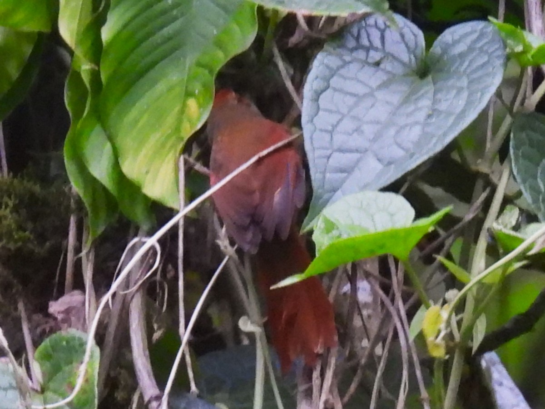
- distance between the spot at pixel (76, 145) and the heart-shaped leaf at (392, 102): 0.182 meters
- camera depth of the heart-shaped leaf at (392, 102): 0.479 meters
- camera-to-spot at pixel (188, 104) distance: 0.504 meters
